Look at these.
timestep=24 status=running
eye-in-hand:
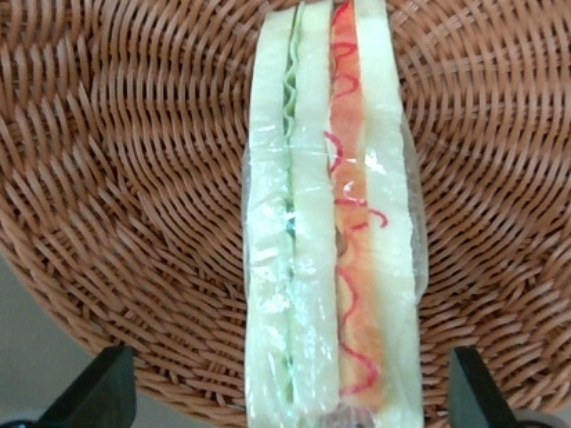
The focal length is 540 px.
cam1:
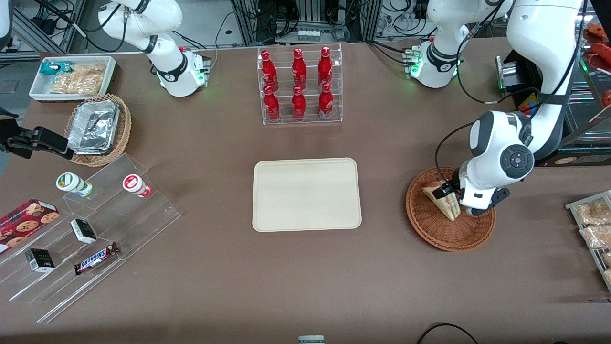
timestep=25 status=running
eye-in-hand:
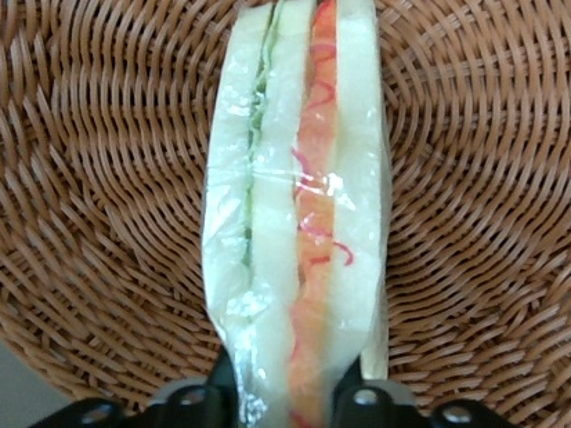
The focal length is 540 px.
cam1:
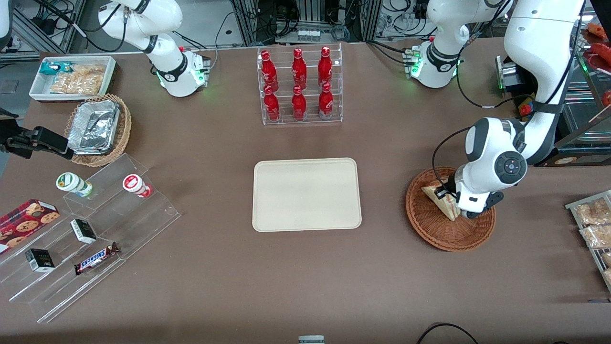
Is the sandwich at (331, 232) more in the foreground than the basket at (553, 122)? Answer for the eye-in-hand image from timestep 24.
Yep
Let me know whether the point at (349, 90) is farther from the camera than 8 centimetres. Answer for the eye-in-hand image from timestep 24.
Yep
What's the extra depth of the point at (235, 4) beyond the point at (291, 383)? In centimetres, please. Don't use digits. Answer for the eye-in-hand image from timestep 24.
Seven centimetres
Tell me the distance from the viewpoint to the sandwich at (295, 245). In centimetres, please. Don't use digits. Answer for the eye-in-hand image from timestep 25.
Thirteen centimetres
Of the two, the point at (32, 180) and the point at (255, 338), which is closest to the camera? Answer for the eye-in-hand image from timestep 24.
The point at (255, 338)
